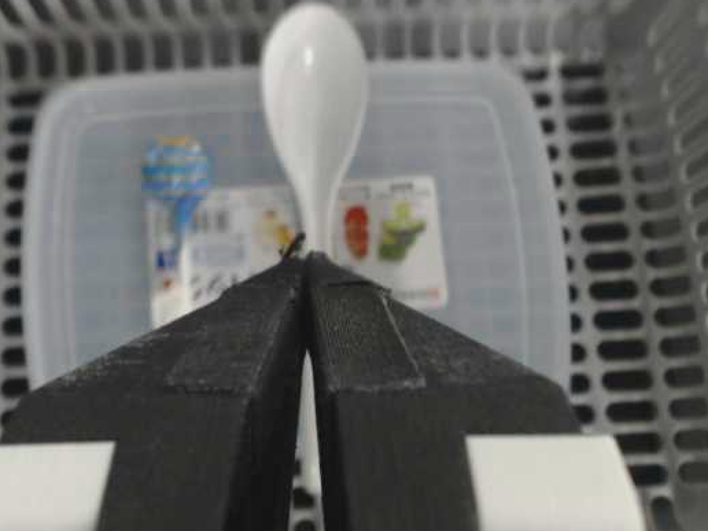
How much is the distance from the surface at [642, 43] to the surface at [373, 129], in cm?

~16.1 centimetres

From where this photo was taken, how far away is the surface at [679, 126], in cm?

~41.1 centimetres

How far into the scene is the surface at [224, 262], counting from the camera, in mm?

~336 millimetres

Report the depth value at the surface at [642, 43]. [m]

~0.428 metres

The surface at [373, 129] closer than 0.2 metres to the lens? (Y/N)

N

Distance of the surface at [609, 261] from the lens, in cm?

~42.5 centimetres

